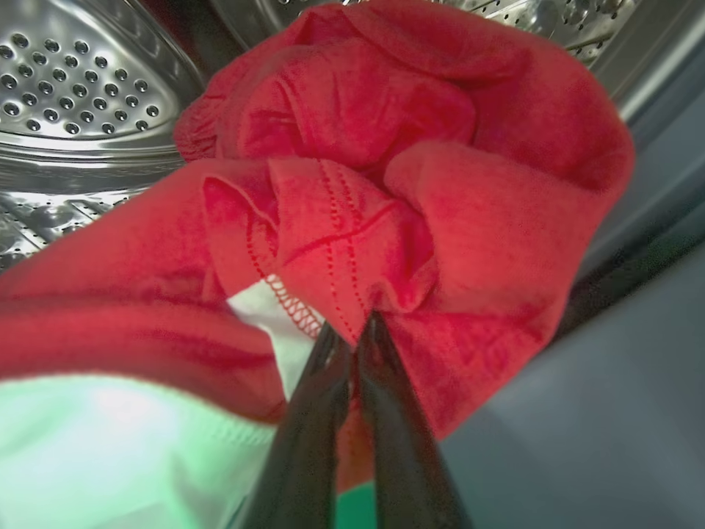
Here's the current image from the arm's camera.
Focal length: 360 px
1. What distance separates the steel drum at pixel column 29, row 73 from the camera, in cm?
around 26.4 cm
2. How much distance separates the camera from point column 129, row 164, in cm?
around 32.4 cm
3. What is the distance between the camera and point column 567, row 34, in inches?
around 12.2 in
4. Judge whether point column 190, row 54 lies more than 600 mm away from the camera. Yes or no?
no
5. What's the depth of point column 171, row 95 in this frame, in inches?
around 11.9 in
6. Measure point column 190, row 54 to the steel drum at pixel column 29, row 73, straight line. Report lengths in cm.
around 11.7 cm
